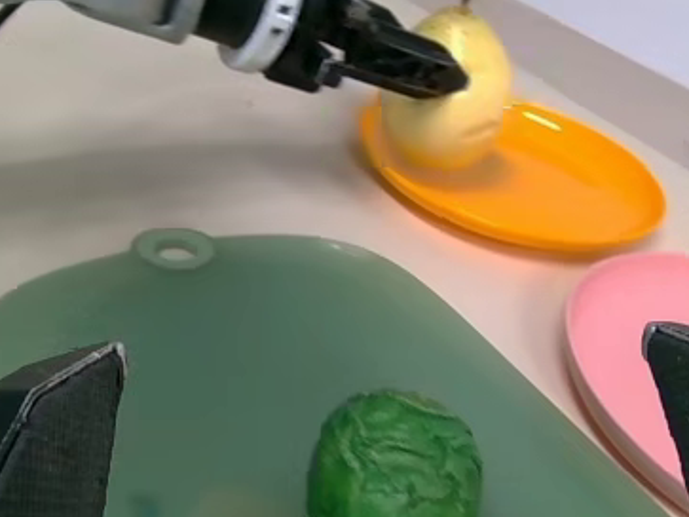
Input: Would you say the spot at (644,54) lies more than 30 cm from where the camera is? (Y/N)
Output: Y
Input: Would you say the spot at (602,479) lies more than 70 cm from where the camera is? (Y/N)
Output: N
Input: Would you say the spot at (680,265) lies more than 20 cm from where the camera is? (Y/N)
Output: Y
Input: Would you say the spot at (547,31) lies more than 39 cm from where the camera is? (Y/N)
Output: Y
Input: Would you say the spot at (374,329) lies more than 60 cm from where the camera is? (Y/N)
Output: N
